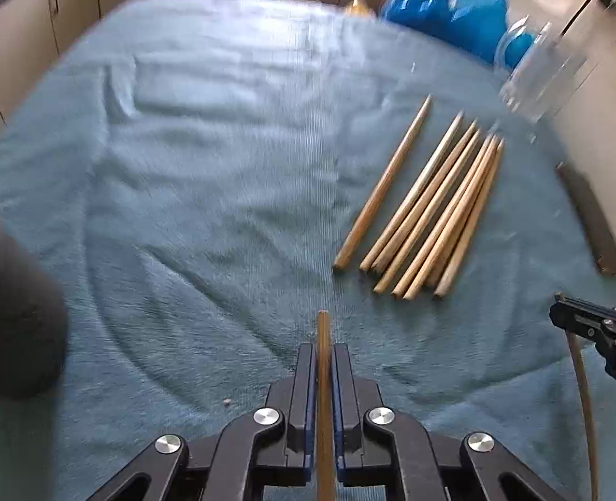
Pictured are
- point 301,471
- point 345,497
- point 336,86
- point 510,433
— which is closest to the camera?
point 301,471

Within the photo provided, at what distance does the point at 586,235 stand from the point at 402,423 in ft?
1.232

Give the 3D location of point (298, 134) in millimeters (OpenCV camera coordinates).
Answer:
(-8, -85, 223)

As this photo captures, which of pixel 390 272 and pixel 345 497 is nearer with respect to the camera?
pixel 345 497

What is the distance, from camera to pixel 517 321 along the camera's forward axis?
0.189 metres

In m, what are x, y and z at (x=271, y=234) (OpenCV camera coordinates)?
(-0.020, -0.009, 0.178)

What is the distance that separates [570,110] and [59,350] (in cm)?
79.9

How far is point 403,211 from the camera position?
0.203 meters

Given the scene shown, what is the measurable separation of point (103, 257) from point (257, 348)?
98 mm

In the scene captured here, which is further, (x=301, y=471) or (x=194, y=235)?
(x=194, y=235)

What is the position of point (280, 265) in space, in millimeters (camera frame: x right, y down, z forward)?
(-15, 8, 171)

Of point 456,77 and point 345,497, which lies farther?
point 456,77

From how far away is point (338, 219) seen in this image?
0.194 metres

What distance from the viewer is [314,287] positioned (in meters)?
0.168

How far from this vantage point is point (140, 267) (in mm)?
151

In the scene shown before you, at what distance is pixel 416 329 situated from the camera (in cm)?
16.9

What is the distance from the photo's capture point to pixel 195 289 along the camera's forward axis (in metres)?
0.153

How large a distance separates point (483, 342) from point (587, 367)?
0.139m

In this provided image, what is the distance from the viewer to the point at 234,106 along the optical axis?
0.737 ft

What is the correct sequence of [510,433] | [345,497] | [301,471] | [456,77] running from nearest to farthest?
[301,471] → [345,497] → [510,433] → [456,77]

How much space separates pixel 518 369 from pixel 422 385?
0.271 feet

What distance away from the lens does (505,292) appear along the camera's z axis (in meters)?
0.199

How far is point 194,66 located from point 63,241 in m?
0.192
